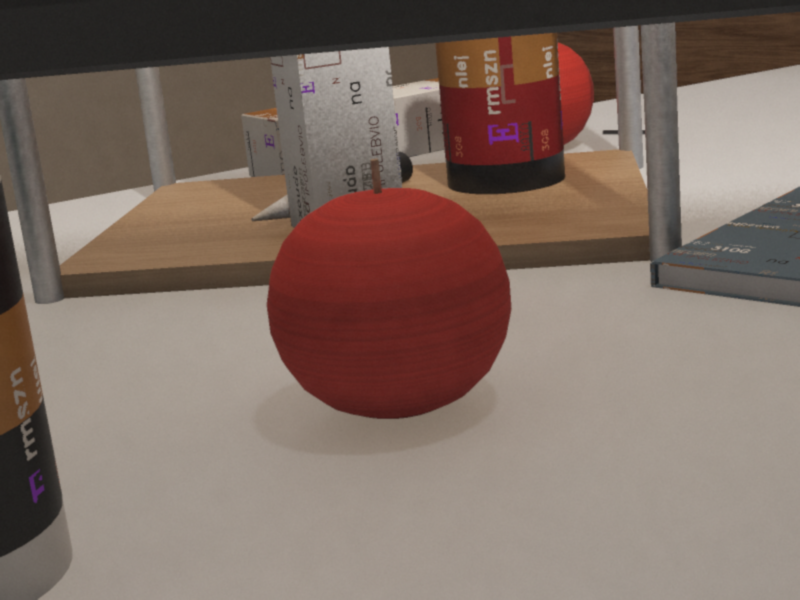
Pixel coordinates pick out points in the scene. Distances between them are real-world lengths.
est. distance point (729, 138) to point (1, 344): 564 mm
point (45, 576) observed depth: 304 mm
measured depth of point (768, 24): 3998 mm
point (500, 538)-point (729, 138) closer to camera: point (500, 538)
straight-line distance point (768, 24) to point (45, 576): 4014 mm
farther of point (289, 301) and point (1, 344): point (289, 301)
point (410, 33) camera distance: 173 mm
